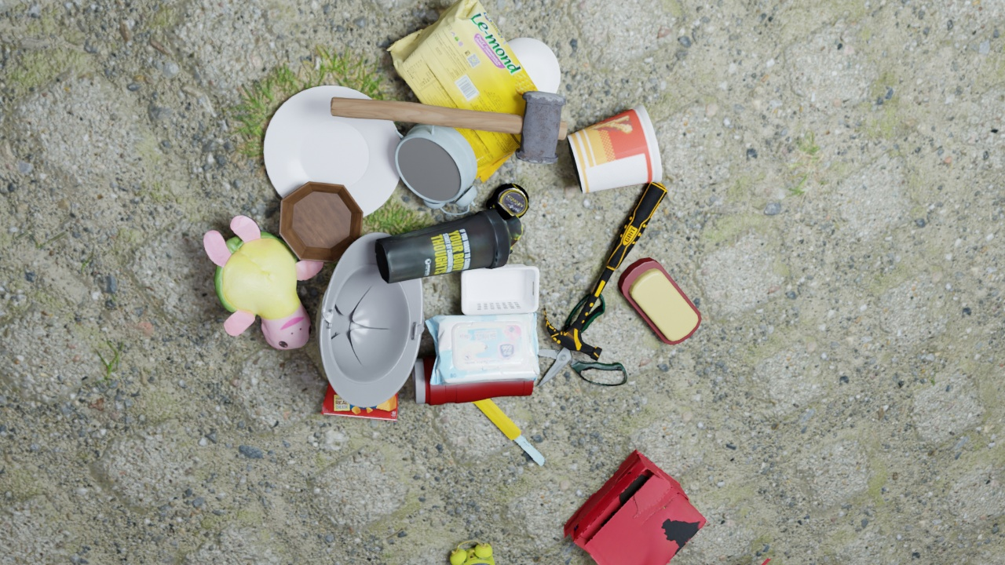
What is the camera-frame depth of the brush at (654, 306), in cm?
125.9
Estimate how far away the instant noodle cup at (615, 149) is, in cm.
112.8
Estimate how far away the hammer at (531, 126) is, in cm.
100.2
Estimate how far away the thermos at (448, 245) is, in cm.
112.2
